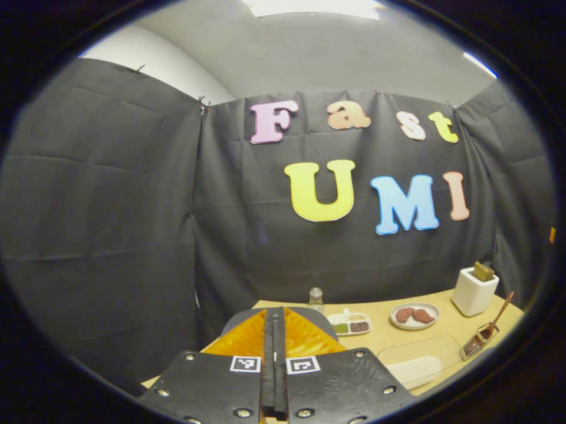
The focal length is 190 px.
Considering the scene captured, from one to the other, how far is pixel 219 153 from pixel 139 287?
94.5 cm

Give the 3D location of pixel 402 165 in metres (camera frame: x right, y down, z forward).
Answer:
(0.657, -0.284, 0.847)

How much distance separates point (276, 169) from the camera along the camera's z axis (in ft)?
3.140

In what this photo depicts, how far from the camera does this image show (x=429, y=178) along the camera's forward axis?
79.6cm

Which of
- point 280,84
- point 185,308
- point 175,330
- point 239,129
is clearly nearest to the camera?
point 175,330

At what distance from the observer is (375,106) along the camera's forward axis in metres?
0.930

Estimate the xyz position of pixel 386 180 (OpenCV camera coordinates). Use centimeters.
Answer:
(53.1, -18.2, 84.8)

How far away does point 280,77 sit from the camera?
7.231ft

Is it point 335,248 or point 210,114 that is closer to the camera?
point 335,248

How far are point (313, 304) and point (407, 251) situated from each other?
599 mm

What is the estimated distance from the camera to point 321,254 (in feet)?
2.789

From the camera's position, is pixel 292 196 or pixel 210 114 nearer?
pixel 292 196

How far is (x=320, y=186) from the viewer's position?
90.8 centimetres

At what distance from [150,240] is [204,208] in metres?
0.375

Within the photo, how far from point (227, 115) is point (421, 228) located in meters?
1.416

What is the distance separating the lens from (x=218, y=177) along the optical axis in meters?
1.015

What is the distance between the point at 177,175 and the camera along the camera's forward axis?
956mm

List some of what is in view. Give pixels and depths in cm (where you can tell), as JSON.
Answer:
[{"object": "dark rice cooker lid", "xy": [240, 321]}, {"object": "small bottle", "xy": [315, 297], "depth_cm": 50.0}]
